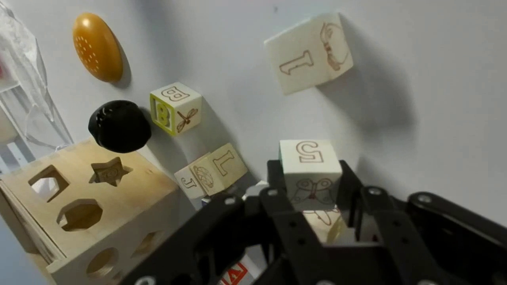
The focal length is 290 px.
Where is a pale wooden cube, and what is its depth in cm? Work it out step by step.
Location: (311, 160)
Endpoints: (310, 139), (311, 209)
Span in pixels = sqrt((311 - 310)^2 + (209 - 139)^2) = 70 px
True span ≈ 4.1 cm
Distance from the camera = focal length * true span / span in pixels = 290 * 4.1 / 70 = 17.0 cm
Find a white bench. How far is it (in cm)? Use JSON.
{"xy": [448, 79], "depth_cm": 13.5}
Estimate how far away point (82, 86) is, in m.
0.391
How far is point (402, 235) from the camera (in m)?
0.091
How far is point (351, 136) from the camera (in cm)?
17.9
